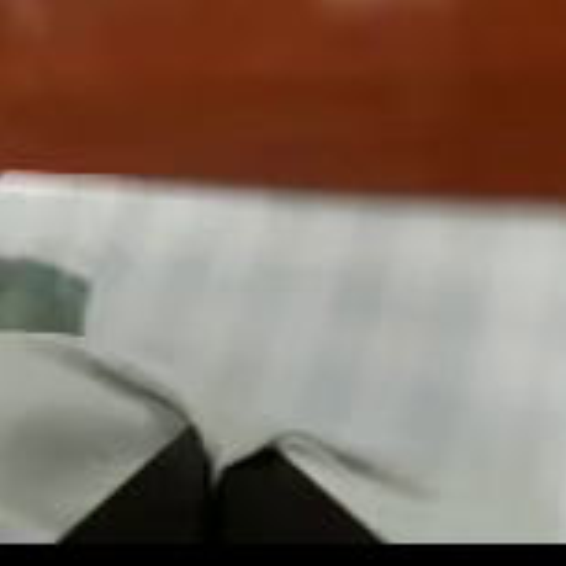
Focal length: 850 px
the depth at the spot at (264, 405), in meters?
0.646
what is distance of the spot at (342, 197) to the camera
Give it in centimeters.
69.6
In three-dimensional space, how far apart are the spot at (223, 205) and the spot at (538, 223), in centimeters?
25.7
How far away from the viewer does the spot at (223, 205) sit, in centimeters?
73.5
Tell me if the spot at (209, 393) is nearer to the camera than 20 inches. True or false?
False
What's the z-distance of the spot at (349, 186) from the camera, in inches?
27.4
